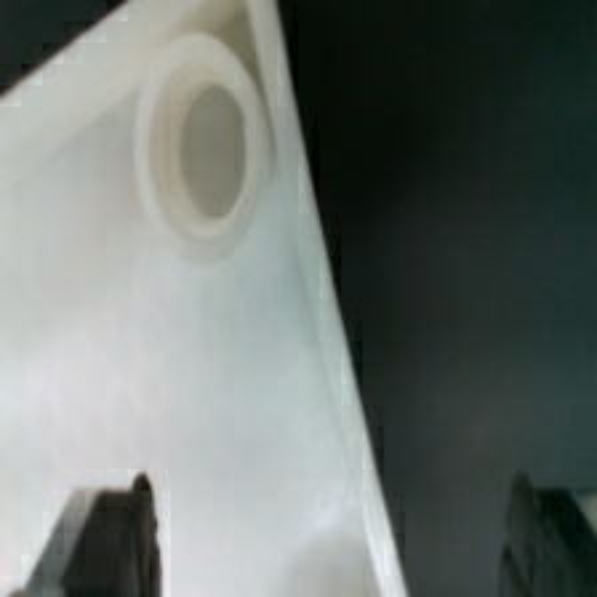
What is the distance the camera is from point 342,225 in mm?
139

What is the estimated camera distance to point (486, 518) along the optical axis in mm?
152

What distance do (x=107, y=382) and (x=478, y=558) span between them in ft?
0.448

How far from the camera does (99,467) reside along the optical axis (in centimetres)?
14.9

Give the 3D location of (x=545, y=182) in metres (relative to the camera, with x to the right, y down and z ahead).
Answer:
(0.079, -0.020, 0.138)

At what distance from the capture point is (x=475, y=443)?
0.489 feet

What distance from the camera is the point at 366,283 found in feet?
0.465

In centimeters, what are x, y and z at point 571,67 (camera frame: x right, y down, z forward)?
(8.6, -4.0, 13.4)

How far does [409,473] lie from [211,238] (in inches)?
3.28

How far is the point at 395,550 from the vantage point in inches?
6.04

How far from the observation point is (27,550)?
153 millimetres

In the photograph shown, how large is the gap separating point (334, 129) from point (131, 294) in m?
0.074

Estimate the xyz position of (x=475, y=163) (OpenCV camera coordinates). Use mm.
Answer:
(56, -24, 137)

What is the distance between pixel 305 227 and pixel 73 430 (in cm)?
9.0

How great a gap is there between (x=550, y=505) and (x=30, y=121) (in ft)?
0.500

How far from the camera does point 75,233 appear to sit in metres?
0.139

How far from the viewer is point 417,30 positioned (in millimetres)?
132

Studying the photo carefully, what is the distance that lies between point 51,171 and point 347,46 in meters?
0.098
